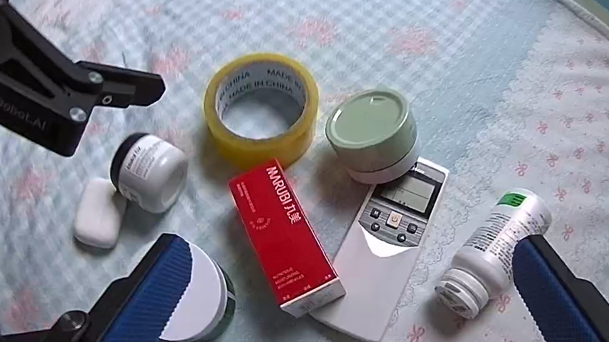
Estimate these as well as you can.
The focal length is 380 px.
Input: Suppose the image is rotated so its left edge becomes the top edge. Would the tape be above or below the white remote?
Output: above
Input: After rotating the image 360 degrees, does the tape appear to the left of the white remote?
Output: yes
